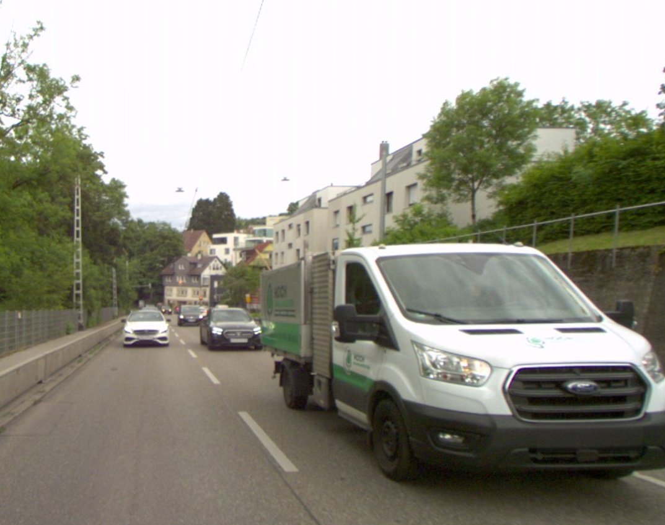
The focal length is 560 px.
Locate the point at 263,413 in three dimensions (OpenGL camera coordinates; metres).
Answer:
(-1.08, -2.32, -8.66)

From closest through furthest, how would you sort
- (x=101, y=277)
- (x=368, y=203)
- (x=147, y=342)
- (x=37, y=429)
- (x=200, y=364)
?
(x=37, y=429), (x=200, y=364), (x=147, y=342), (x=101, y=277), (x=368, y=203)

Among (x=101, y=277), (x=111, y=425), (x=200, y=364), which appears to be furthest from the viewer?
(x=101, y=277)

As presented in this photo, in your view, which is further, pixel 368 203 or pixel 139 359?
pixel 368 203

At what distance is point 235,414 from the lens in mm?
8469

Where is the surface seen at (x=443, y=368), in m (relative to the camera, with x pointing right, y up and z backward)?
(0.90, -0.96, -5.52)

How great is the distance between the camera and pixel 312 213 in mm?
61780

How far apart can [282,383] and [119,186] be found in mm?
37378

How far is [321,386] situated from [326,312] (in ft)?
2.86

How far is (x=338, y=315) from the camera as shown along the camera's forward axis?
7.66 metres

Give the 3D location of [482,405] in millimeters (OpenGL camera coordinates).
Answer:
(1264, -1324, -5764)

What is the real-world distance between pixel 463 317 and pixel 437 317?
0.35 m

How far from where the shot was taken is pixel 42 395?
9060mm

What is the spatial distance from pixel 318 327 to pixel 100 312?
3809 cm

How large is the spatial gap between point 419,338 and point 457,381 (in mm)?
613

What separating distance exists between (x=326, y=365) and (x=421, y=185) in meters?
32.7

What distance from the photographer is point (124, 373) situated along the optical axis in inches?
513

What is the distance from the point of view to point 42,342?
62.9 ft

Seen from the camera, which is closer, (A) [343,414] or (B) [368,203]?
(A) [343,414]

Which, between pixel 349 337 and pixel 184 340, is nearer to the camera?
pixel 349 337

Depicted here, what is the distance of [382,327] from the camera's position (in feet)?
21.0

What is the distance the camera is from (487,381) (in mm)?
5558

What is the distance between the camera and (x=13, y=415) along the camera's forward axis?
7395 mm
